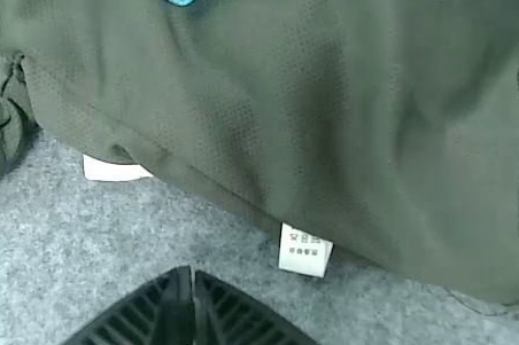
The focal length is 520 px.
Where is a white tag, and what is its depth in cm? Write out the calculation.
Location: (304, 249)
Endpoints: (279, 245), (329, 258)
Apparent span = √((329 - 279)² + (258 - 245)²) = 52 px
True span ≈ 1.6 cm
Distance from the camera = focal length × true span / apparent span = 520 × 1.6 / 52 = 16.0 cm
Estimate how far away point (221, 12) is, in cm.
14.8
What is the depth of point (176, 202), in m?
0.167
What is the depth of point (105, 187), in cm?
16.7
